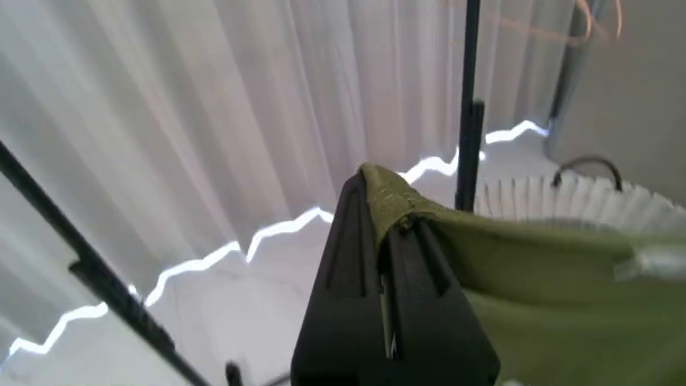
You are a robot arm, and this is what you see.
- the point at (545, 47) camera distance: 1.61 m
- foreground pick, the point at (532, 14) vs the point at (122, 70): the point at (122, 70)
- distance the point at (532, 14) to the point at (201, 88): 1.34 m
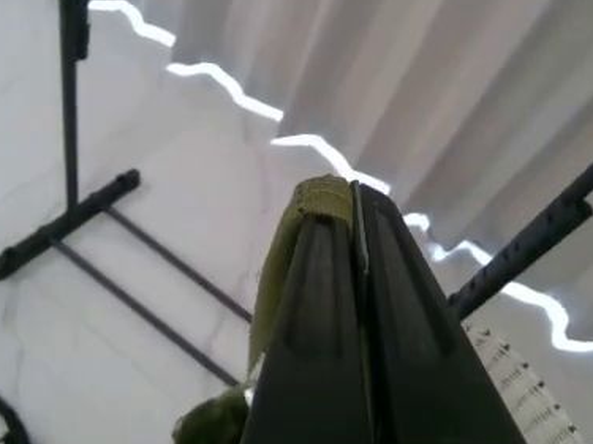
- the point at (571, 173) camera distance: 1.18 m
- foreground pick, the point at (324, 59) vs the point at (233, 375): the point at (233, 375)
- distance the point at (45, 163) to the point at (233, 375): 0.68 m
